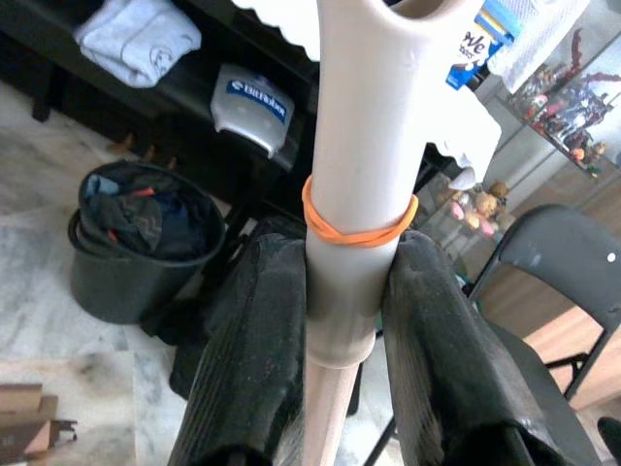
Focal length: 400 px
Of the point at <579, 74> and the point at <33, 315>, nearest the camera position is the point at <33, 315>.
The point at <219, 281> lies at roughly 93 centimeters from the camera.
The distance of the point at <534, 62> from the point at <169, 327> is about 117 centimeters.
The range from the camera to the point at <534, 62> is 105 centimeters.
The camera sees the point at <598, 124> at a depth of 128 centimeters.
